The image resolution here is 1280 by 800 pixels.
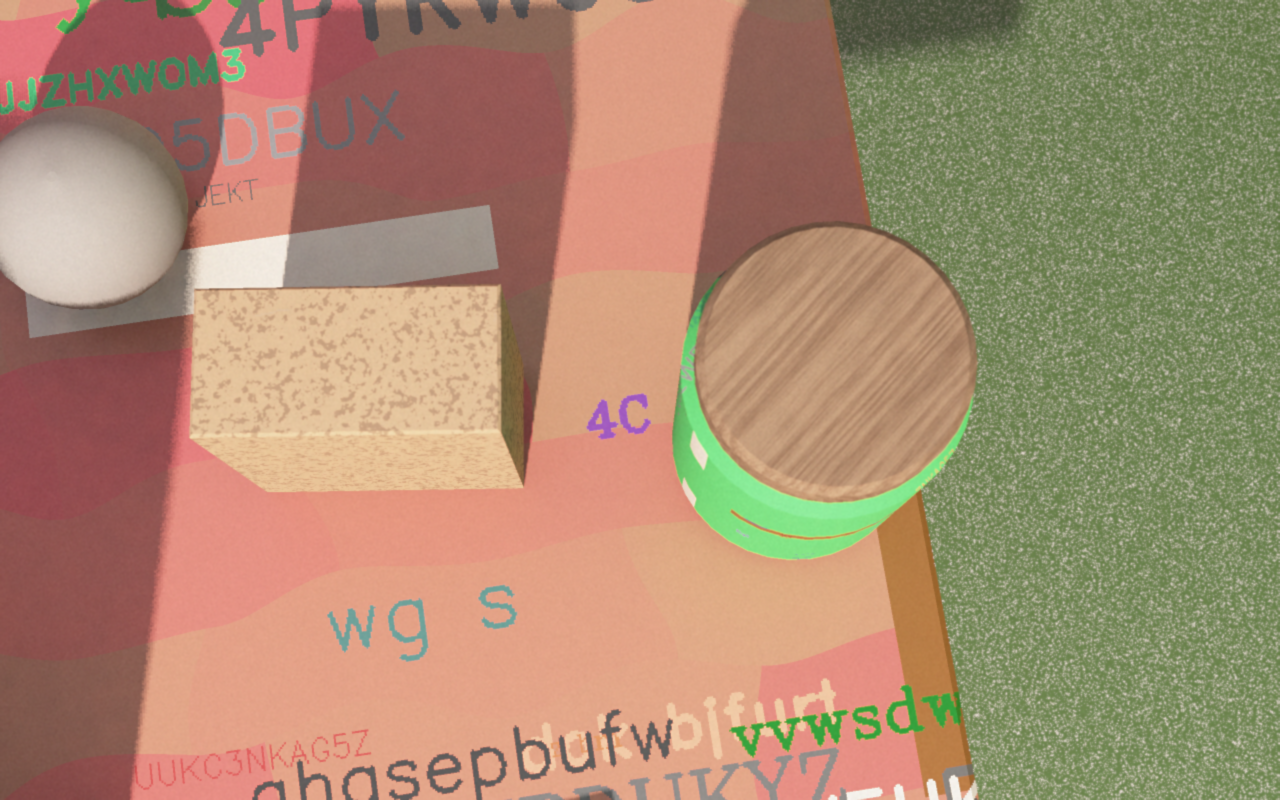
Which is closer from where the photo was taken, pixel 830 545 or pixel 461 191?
pixel 830 545

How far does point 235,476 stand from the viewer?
1.682 feet

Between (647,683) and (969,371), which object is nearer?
(969,371)

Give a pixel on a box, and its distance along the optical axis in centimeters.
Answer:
(359, 386), 42.2 centimeters

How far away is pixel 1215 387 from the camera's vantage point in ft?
4.27

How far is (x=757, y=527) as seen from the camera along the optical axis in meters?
0.45

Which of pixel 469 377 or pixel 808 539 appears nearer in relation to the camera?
pixel 469 377

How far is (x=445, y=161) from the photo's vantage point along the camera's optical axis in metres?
0.53

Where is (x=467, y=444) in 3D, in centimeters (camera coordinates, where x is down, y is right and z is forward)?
(1.1, -4.2, 43.6)

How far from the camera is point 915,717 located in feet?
1.64

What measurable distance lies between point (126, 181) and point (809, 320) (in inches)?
7.72

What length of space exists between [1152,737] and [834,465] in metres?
0.94

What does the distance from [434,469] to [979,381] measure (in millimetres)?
881

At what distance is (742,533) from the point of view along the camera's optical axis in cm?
47.7

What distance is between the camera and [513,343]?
474mm

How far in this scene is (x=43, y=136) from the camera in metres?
0.48

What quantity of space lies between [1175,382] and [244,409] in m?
1.01

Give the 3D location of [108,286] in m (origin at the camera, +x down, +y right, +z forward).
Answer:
(-0.031, -0.145, 0.485)

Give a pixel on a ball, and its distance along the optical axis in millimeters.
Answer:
[88,208], 472 millimeters
